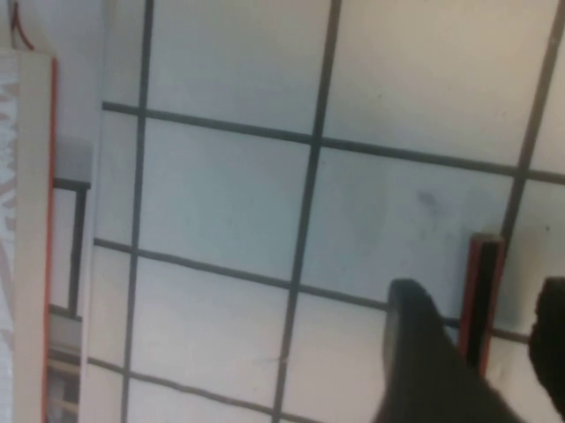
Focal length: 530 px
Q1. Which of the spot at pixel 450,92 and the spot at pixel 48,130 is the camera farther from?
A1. The spot at pixel 48,130.

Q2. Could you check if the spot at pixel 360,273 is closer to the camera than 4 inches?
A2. No.

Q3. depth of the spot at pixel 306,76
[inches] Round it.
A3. 5 inches.

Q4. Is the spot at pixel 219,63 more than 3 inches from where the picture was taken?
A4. Yes.

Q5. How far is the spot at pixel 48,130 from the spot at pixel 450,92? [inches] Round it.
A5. 4 inches.

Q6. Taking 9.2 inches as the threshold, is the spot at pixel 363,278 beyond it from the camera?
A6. No.

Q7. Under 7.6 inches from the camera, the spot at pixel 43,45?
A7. Yes.

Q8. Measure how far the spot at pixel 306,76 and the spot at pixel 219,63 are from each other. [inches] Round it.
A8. 1 inch.

